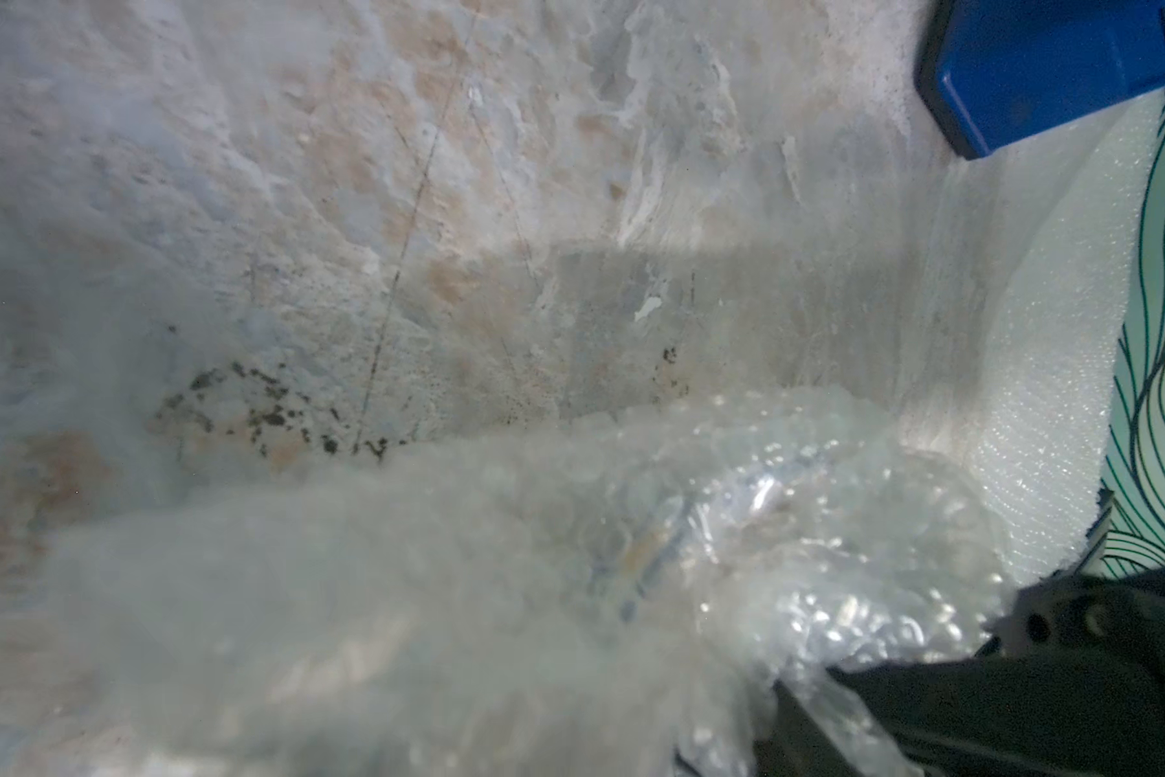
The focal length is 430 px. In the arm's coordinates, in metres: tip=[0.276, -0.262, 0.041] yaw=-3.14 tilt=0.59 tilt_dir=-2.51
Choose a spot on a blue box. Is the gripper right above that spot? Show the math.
Blue box: at (1022, 66)
Spot straight below the gripper: (510, 565)
Gap right in the picture ≈ 0.211 m
Gap up in the picture ≈ 0.161 m
Picture right, in the arm's axes = (cos(yaw), sin(yaw)) = (cos(-3.14), sin(-3.14)) = (-1.000, -0.002)
Picture up, in the arm's axes = (-sin(yaw), cos(yaw)) = (0.002, -1.000)
Move = gap right × picture right + gap up × picture up = 0.211 × (-1.000, -0.002) + 0.161 × (0.002, -1.000) = (-0.211, -0.161) m
Target = tip + move = (0.276, -0.262) + (-0.211, -0.161) = (0.065, -0.423) m
Length of the move = √((-0.211)² + (-0.161)²) = 0.265 m
Lined up (within 0.02 m)? 0.265 ≥ 0.02, so no
